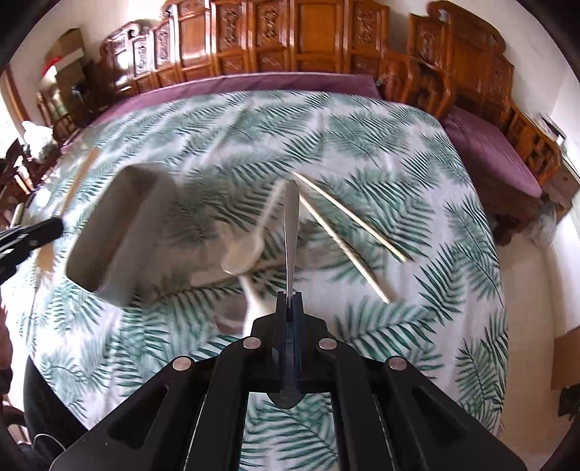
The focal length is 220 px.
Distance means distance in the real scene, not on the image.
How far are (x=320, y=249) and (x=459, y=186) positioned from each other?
294 mm

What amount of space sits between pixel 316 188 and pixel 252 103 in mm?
332

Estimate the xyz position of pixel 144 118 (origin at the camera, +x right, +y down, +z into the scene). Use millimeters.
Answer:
(-446, -392, 503)

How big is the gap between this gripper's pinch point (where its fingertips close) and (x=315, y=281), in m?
0.109

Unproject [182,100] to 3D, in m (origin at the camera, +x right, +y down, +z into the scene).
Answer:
(-0.326, -0.441, 0.524)

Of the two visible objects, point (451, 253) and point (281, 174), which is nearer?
point (451, 253)

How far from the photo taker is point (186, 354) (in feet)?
0.644

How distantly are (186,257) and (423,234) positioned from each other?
1.002 ft

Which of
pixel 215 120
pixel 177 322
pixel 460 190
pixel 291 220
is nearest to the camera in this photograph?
pixel 291 220

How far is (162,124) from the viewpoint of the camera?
0.450 m

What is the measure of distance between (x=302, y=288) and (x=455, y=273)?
199 mm

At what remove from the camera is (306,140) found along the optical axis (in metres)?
0.362

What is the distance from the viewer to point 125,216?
29.6cm

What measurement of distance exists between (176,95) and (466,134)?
130.4cm

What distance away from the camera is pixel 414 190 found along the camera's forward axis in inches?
11.69

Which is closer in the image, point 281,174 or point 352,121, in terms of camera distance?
point 281,174

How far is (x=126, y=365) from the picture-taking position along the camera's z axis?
0.184 m

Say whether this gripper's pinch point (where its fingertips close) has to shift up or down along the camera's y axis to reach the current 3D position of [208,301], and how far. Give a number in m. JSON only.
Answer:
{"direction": "down", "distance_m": 0.025}

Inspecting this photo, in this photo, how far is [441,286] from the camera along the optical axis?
0.721 ft

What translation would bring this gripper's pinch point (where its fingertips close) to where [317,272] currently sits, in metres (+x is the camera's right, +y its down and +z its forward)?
(0.030, -0.006, 0.110)

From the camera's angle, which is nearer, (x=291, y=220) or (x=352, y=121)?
(x=291, y=220)

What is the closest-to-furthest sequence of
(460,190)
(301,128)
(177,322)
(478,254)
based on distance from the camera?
1. (177,322)
2. (478,254)
3. (460,190)
4. (301,128)

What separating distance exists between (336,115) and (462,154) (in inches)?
19.22

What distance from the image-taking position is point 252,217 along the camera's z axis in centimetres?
27.9

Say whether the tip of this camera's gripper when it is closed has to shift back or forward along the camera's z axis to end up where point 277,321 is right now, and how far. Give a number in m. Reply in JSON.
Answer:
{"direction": "back", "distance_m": 0.036}

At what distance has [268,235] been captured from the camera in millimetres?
265

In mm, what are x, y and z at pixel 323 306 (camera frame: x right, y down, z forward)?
(35, 63, 220)
